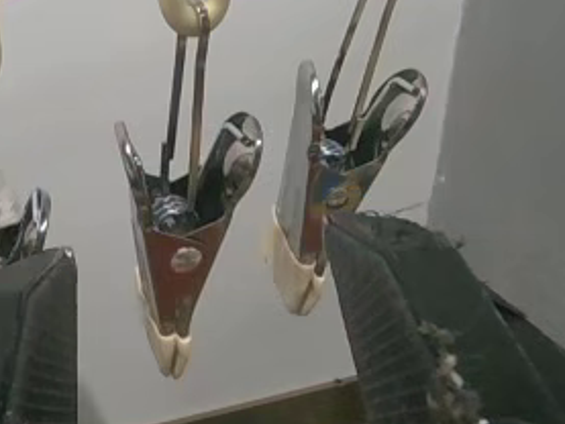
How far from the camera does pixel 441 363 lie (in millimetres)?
74

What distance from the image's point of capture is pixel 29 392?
0.072 meters

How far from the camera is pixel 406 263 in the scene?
86 millimetres

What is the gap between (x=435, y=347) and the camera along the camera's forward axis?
0.246 feet
